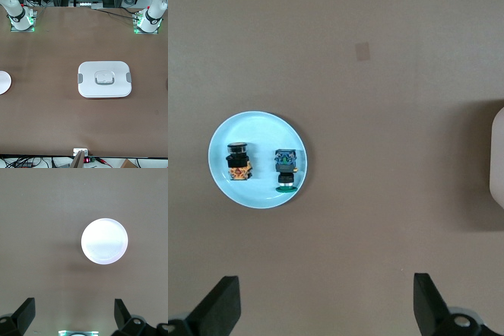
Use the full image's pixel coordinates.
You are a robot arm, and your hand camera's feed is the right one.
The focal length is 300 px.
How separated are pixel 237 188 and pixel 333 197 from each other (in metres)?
0.189

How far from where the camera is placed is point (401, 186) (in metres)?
0.566

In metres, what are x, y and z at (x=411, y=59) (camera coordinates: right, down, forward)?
(0.132, -0.191, 0.514)

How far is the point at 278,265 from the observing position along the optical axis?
62.1 centimetres

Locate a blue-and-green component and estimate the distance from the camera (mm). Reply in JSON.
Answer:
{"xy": [285, 168], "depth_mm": 542}

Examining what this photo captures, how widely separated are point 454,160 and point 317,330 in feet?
1.545

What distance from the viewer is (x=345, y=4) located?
50.2 cm

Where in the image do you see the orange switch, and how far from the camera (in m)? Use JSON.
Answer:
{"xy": [238, 165], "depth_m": 0.545}

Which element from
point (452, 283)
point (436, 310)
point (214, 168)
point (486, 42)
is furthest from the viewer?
point (452, 283)

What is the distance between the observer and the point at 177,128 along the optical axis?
22.42 inches

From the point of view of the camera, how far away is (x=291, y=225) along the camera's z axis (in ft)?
1.963

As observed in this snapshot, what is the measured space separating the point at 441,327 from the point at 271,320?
2.103 feet

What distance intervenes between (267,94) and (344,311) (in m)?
0.478

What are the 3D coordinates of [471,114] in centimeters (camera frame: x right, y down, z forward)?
(24.8, -9.8, 52.7)

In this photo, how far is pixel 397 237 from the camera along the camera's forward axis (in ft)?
1.935

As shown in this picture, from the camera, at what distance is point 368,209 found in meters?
0.580

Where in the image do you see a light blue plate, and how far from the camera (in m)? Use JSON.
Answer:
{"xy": [257, 129], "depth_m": 0.557}

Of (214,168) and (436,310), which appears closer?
(436,310)

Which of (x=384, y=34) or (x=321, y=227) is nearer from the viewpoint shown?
(x=384, y=34)

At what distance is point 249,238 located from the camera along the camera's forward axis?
61.1cm
